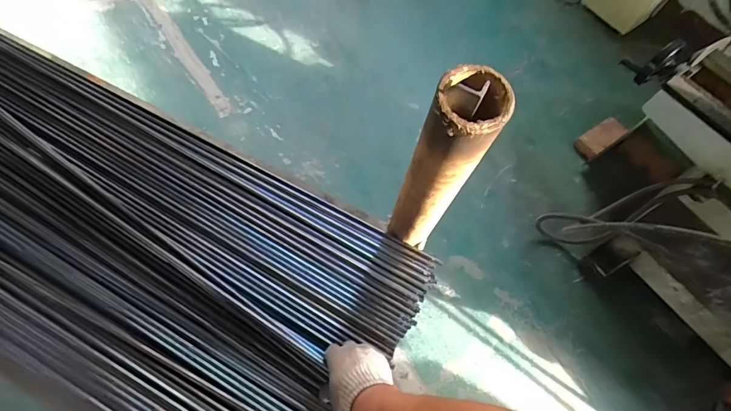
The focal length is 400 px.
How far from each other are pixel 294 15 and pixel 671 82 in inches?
64.76

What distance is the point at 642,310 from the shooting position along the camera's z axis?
1.419 meters

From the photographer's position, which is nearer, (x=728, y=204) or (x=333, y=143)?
(x=728, y=204)

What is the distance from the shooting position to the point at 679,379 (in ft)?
4.390

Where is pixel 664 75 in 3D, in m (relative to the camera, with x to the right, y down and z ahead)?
(0.954, -0.416, 1.267)

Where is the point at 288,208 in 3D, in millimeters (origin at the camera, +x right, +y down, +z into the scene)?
(-167, 6, 863)

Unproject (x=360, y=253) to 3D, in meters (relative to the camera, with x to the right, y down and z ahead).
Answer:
(-0.010, 0.102, 0.835)

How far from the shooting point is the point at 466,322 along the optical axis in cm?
138.7

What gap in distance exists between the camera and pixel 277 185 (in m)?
0.878

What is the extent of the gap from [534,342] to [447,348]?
317 mm

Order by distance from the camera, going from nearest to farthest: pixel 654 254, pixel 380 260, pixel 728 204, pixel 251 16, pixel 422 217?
pixel 422 217 → pixel 380 260 → pixel 728 204 → pixel 654 254 → pixel 251 16

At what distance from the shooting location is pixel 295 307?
0.778 m

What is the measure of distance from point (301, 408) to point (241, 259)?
1.008 ft

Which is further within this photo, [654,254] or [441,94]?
[654,254]

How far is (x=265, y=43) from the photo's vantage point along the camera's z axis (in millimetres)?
1933

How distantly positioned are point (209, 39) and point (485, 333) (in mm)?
1776

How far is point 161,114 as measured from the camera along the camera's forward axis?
3.076ft

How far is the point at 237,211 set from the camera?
84.7cm

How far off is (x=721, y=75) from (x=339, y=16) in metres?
1.581

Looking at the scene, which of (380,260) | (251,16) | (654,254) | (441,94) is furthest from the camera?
(251,16)

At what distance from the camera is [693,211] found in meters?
1.286

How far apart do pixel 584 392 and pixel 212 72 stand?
194.5 cm

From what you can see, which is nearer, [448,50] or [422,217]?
[422,217]
